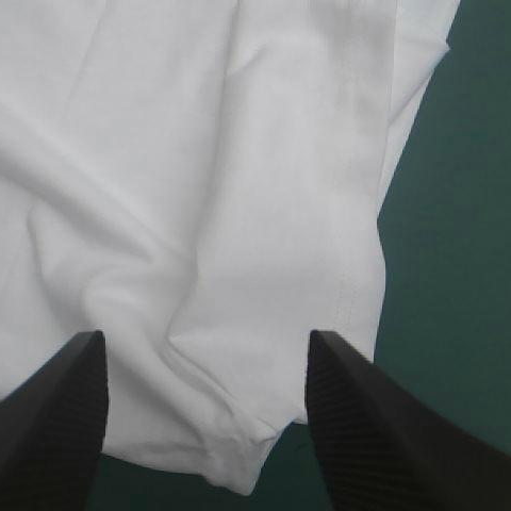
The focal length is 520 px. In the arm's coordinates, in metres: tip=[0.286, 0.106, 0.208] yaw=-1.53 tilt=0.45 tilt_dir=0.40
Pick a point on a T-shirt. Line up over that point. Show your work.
T-shirt: pixel (178, 192)
Going straight down, the gripper lands at: (243, 313)
Error right in the picture ≈ -0.034 m
Error up in the picture ≈ 0.058 m
Picture right, in the arm's axes = (cos(yaw), sin(yaw)) = (cos(-1.53), sin(-1.53)) = (0.041, -0.999)
Picture up, in the arm's axes = (-sin(yaw), cos(yaw)) = (0.999, 0.041)
Move = error right · picture right + error up · picture up = -0.034 · (0.041, -0.999) + 0.058 · (0.999, 0.041) = (0.057, 0.036) m
Target = tip + move = (0.286, 0.106) + (0.057, 0.036) = (0.343, 0.142) m
Length of the move = √(0.057² + 0.036²) = 0.067 m
Lined up to begin with (within 0.02 m)? 0.067 ≥ 0.02, so no
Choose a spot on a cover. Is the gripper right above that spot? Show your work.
Cover: pixel (305, 213)
Going straight down, the gripper lands at: (243, 313)
Error right in the picture ≈ 0.028 m
Error up in the picture ≈ 0.049 m
Picture right, in the arm's axes = (cos(yaw), sin(yaw)) = (cos(-1.53), sin(-1.53)) = (0.041, -0.999)
Picture up, in the arm's axes = (-sin(yaw), cos(yaw)) = (0.999, 0.041)
Move = error right · picture right + error up · picture up = 0.028 · (0.041, -0.999) + 0.049 · (0.999, 0.041) = (0.050, -0.026) m
Target = tip + move = (0.286, 0.106) + (0.050, -0.026) = (0.336, 0.080) m
Length of the move = √(0.050² + (-0.026)²) = 0.056 m
Lined up (within 0.02 m)? 0.056 ≥ 0.02, so no
